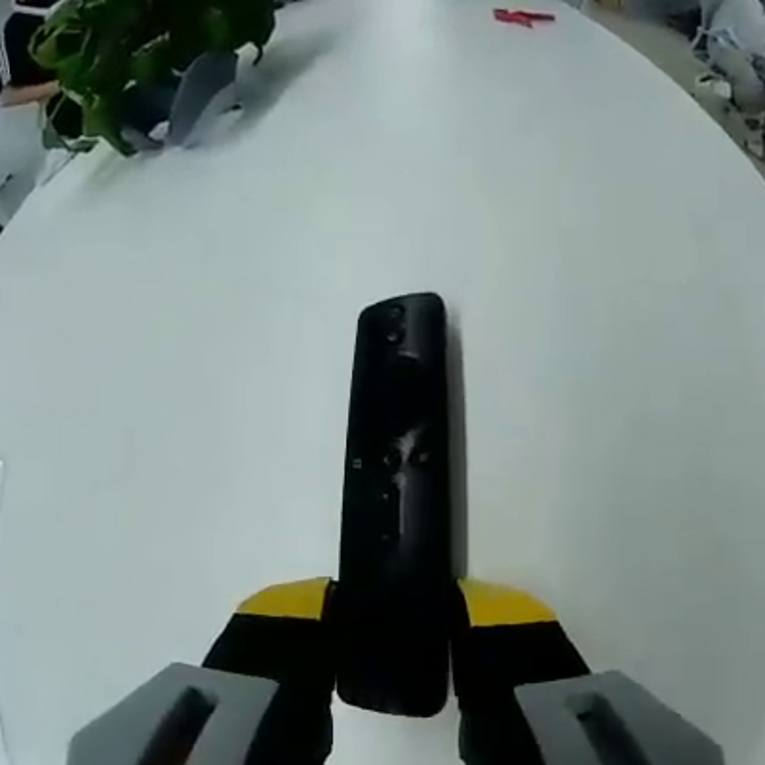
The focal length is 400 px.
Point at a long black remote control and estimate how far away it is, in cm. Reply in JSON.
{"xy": [396, 543], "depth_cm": 11.1}
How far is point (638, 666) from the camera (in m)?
0.10
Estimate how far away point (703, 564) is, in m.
0.10
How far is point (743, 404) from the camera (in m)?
0.13
